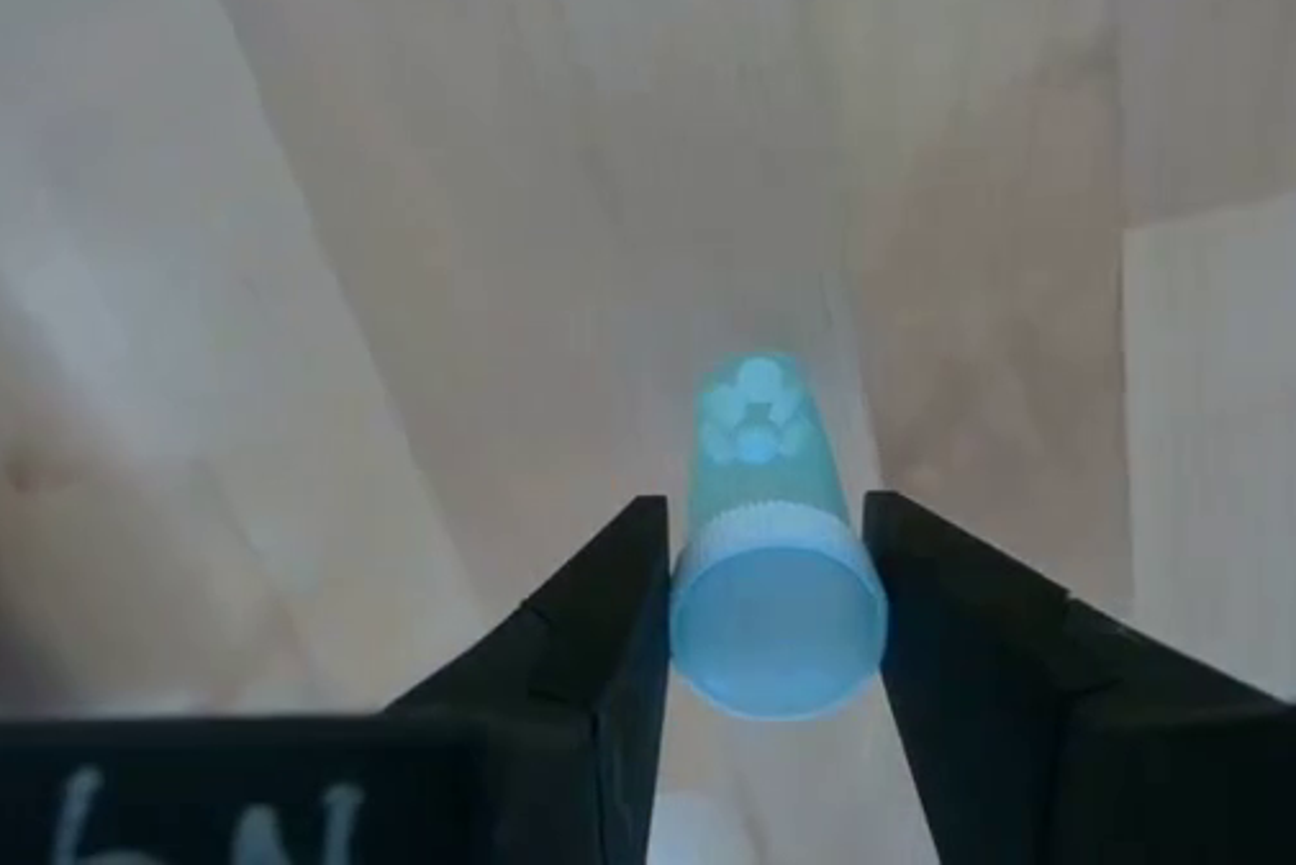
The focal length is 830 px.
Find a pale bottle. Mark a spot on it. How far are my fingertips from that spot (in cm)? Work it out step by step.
Where the fingertips would meet: pixel (769, 539), depth ≈ 10.9 cm
Pale bottle: pixel (768, 571), depth ≈ 8.9 cm
Ahead = object depth − fingertip depth = 8.9 − 10.9 = -2.0 cm
Right of the fingertips ≈ -0.2 cm
Down from the fingertips ≈ 0.0 cm
Straight-line distance = √(ahead² + right² + down²) = √((-2.0)² + (-0.2)² + 0.0²) = 2.0 cm
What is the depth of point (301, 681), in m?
0.203
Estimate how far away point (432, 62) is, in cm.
14.0
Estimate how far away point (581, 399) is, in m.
0.164
